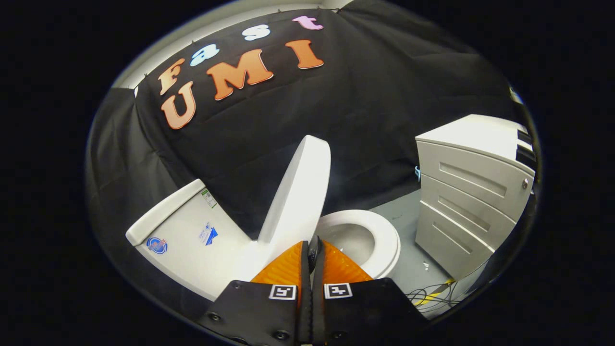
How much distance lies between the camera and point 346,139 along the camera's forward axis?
950 millimetres

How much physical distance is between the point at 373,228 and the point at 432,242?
363 millimetres

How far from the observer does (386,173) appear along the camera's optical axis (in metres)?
1.038

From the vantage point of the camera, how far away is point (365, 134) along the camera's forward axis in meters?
0.947

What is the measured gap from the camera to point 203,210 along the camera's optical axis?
0.413m

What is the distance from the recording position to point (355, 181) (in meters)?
1.061

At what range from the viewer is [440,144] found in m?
0.298

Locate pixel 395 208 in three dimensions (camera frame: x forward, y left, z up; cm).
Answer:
(91.6, -54.1, -21.3)

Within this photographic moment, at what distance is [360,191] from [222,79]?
51.45 inches

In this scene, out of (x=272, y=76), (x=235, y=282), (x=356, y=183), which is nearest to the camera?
(x=235, y=282)

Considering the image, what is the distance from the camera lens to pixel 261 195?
104.5 cm

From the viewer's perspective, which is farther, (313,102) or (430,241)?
(313,102)

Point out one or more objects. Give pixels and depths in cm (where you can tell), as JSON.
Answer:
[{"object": "cabinet", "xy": [468, 192]}, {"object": "seat", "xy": [384, 235], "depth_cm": 34.9}, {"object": "toilet lid", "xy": [300, 187]}, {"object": "tank", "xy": [192, 235], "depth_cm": 31.0}, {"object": "floor", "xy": [408, 212], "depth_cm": 83.4}]

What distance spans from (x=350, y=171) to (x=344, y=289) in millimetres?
1004

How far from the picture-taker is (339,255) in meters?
0.112

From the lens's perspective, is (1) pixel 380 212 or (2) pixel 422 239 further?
(1) pixel 380 212

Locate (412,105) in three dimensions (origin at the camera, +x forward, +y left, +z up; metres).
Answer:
(0.847, -0.719, 0.617)

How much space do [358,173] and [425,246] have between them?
0.691m
